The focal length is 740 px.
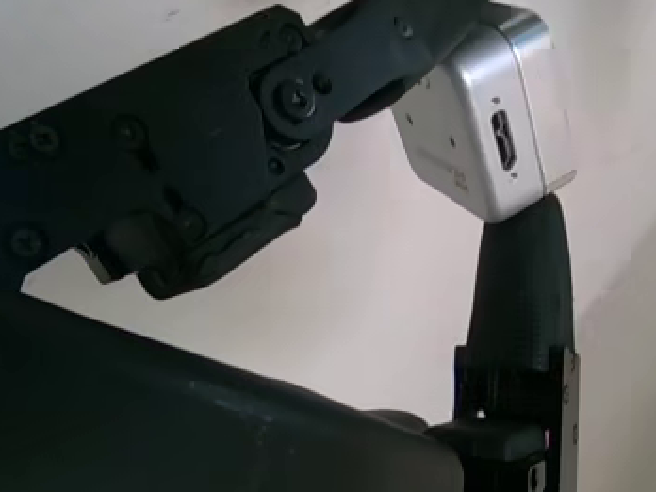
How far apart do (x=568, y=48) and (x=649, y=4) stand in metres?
0.116

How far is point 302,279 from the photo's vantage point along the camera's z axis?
34.1 centimetres

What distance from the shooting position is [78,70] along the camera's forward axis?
0.718 feet

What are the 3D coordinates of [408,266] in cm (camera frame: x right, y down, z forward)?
(4.5, 1.2, 41.0)

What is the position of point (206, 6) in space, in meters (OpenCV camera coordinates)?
(-0.038, -0.075, 0.240)

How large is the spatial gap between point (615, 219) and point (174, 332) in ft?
1.622

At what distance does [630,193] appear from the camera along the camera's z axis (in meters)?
0.662

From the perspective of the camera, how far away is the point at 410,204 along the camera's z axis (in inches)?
15.04

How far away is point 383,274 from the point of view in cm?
39.4

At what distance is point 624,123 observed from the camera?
57.4 cm

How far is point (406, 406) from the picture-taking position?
49.5 centimetres

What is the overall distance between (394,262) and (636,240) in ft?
1.508

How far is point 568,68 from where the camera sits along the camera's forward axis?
45.5 cm

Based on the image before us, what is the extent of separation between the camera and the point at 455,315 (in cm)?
48.8

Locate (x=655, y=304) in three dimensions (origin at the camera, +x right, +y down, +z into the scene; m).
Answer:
(0.468, 0.084, 1.018)
